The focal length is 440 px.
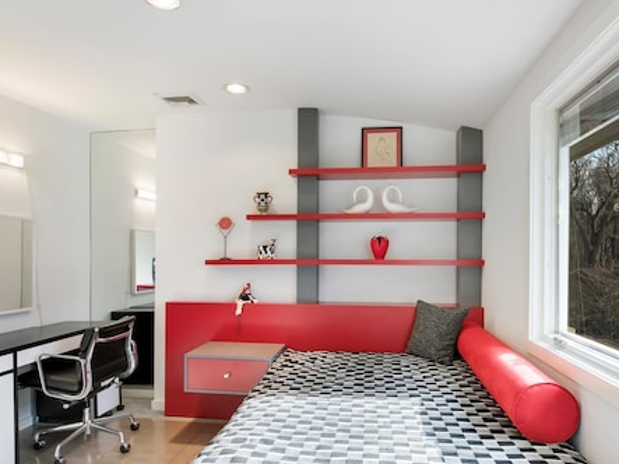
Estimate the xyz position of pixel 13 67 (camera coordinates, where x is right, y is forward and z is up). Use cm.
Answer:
(-183, 281, 101)

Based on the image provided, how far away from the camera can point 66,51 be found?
2549 mm

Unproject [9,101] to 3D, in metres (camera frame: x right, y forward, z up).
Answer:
(-2.24, 3.38, 0.97)

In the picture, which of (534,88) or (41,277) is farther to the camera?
(41,277)

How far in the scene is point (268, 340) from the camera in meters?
3.35

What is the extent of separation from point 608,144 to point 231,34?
1.79 m

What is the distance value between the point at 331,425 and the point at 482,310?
1798 millimetres

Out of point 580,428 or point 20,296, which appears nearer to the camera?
point 580,428

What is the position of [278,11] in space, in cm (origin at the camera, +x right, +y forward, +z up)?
(-14, 204, 99)

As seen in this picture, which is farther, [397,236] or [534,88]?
[397,236]

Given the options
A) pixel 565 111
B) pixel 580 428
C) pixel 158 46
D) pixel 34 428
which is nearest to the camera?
pixel 580 428

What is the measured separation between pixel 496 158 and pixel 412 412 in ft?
5.89

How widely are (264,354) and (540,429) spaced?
1.79 m

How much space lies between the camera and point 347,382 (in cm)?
239

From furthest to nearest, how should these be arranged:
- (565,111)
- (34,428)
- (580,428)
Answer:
(34,428)
(565,111)
(580,428)

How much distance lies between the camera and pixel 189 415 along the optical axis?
135 inches

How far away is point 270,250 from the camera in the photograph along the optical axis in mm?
3450

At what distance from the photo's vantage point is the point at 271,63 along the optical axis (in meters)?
2.66

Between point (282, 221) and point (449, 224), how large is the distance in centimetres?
131

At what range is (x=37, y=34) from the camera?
2358mm

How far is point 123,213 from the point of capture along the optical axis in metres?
4.32

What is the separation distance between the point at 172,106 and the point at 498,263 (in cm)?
268

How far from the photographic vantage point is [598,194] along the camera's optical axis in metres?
1.74
